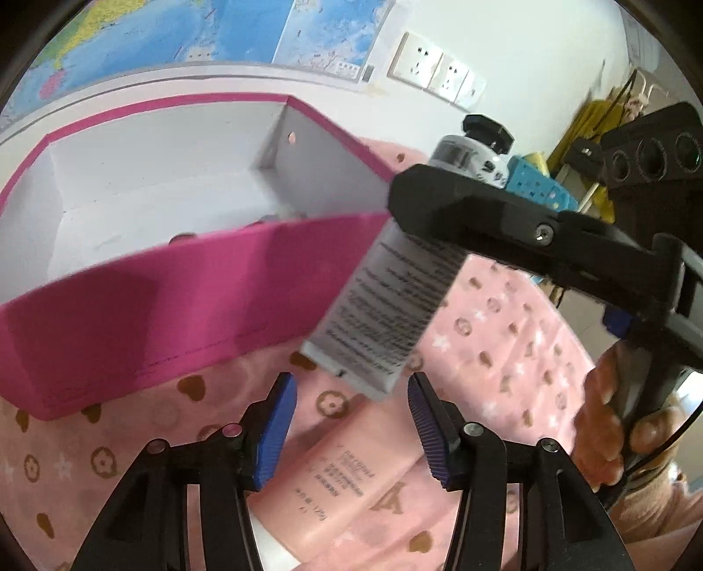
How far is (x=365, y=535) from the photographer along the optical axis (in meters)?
0.117

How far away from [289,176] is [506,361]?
0.313 meters

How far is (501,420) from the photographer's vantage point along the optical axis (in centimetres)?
19.7

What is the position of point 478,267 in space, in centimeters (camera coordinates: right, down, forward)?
(17.3, -5.7, 34.0)

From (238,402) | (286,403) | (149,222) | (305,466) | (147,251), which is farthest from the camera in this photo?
(149,222)

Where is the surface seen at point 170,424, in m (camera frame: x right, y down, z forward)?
(-0.107, 0.068, 0.122)

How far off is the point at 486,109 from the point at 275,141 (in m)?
0.476

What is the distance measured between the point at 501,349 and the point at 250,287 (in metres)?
0.252

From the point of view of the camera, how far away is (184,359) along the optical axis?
0.128 m

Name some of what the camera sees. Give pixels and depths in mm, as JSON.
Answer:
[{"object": "pink tube", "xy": [347, 479], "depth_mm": 117}, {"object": "blue basket", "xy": [536, 185], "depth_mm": 605}]

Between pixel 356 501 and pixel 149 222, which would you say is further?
pixel 149 222

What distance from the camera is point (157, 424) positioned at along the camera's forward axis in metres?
0.118

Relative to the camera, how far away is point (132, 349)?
0.094m

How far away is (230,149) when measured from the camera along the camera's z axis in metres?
0.250

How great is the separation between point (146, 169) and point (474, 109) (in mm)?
588

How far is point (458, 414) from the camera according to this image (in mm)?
84

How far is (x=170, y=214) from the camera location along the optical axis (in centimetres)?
20.9

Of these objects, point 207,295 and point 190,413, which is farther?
point 190,413
